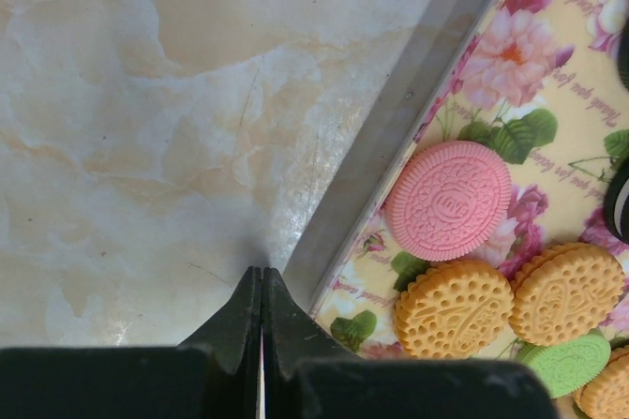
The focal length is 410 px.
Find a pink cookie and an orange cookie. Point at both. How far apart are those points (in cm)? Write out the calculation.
Pink cookie: at (447, 200), depth ≈ 14.0 cm
Orange cookie: at (453, 307), depth ≈ 15.7 cm
Difference across the image ≈ 4.2 cm
Depth difference = 15.7 - 14.0 = 1.7 cm
Total distance = √(difference across the image² + depth difference²) = √(4.2² + 1.7²) = 4.5 cm
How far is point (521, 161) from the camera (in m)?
0.146
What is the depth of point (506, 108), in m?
0.136
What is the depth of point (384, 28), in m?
0.122
